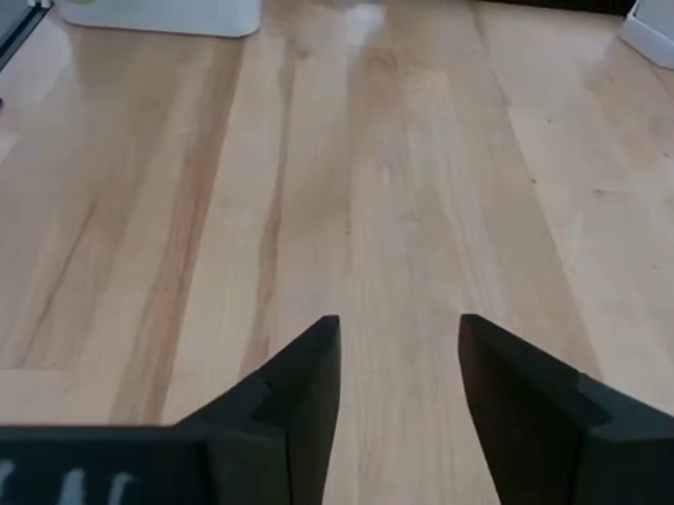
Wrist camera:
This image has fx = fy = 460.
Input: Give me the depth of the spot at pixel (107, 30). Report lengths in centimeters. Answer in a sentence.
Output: The distance from the camera to the spot at pixel (107, 30) is 40.6cm.
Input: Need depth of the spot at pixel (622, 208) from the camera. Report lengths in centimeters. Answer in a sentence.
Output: The spot at pixel (622, 208) lies at roughly 32.0cm from the camera.
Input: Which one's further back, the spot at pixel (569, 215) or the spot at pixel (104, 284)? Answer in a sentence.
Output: Of the spot at pixel (569, 215) and the spot at pixel (104, 284), the camera is farther from the spot at pixel (569, 215).
